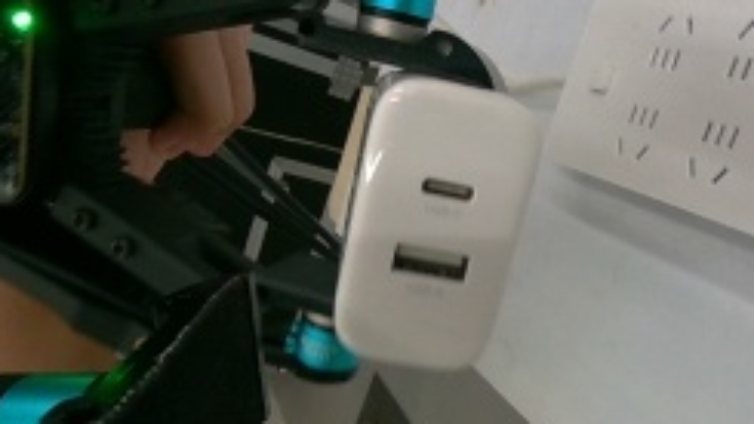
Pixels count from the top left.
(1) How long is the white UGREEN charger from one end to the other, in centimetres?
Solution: 4.7 centimeters
